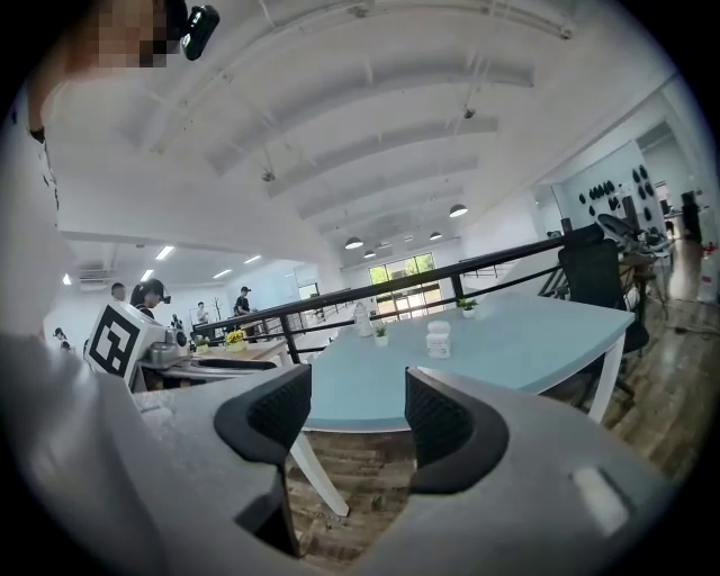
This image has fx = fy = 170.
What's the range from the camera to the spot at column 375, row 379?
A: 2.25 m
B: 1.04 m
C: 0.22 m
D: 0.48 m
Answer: D
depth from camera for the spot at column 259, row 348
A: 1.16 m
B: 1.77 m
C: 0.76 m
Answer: A
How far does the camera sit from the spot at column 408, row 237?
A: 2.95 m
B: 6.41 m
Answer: B
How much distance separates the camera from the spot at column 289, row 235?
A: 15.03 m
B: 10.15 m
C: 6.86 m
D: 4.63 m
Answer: D
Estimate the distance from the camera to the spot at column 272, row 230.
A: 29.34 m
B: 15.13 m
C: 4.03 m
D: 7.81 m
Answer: C
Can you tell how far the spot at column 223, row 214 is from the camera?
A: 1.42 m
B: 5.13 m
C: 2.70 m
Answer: C
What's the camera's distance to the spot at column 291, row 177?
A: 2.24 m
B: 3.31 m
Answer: B
